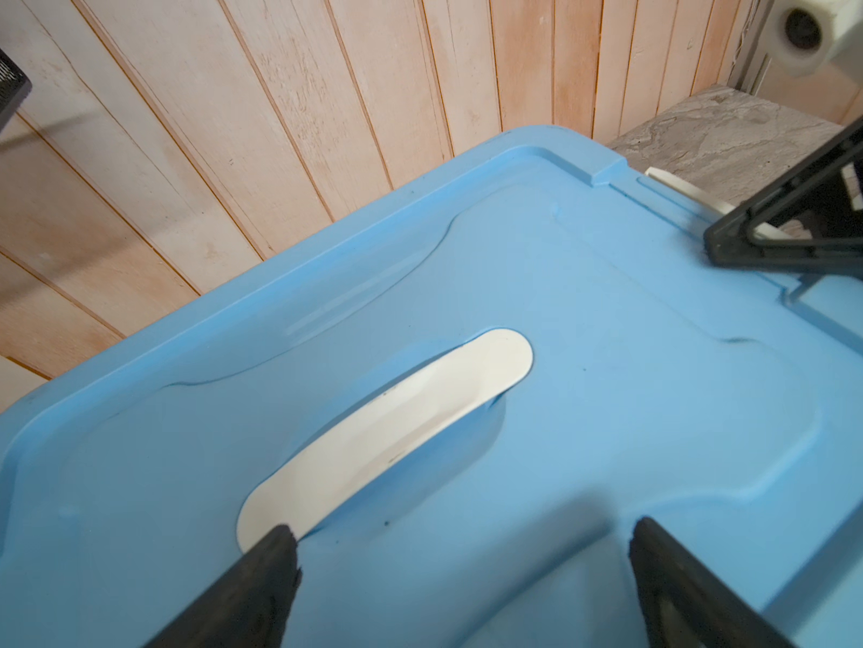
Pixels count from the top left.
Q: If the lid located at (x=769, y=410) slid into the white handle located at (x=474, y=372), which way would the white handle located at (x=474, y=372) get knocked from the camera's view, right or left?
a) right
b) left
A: b) left
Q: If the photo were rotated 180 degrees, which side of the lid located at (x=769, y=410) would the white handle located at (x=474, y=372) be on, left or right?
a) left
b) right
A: b) right
